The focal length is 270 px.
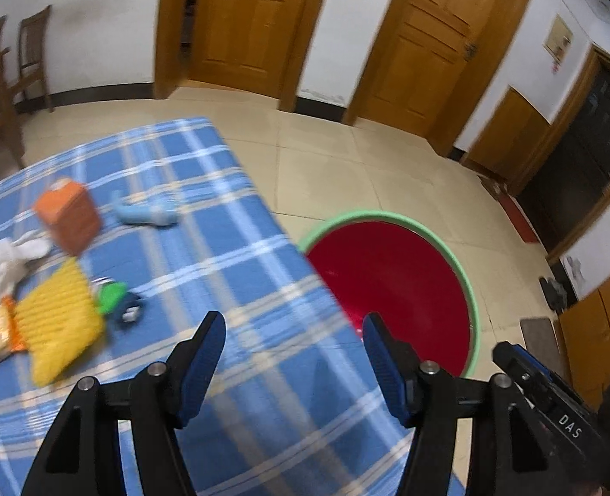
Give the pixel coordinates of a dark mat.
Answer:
(537, 338)

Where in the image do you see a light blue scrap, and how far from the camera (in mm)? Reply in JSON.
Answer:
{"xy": [147, 217], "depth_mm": 198}

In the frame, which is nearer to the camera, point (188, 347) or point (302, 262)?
point (188, 347)

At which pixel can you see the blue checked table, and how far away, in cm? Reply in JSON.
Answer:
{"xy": [223, 230], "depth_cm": 22.5}

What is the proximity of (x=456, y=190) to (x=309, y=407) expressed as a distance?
1.911 m

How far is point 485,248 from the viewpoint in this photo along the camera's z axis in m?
1.331

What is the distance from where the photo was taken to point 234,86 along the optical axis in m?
1.683

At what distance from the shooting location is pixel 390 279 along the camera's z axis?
39.5 centimetres

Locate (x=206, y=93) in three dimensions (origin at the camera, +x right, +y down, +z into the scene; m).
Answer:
(-0.695, -1.106, 1.568)

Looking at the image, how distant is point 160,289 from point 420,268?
32.1cm

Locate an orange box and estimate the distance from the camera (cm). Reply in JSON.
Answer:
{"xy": [70, 215], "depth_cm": 14.4}

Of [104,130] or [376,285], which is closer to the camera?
[376,285]

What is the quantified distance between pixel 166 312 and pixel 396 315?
1.196 ft

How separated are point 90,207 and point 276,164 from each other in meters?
1.123

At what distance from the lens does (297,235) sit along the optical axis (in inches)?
39.03

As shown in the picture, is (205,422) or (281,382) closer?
(205,422)

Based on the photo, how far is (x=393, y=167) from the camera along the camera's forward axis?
1.535m

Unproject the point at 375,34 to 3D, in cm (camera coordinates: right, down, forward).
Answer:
(44.4, -129.9, 118.9)

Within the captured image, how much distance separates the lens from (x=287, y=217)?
3.379ft

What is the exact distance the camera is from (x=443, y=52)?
1400 mm

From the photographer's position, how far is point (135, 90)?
131.7 centimetres

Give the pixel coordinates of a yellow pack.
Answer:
[59,320]
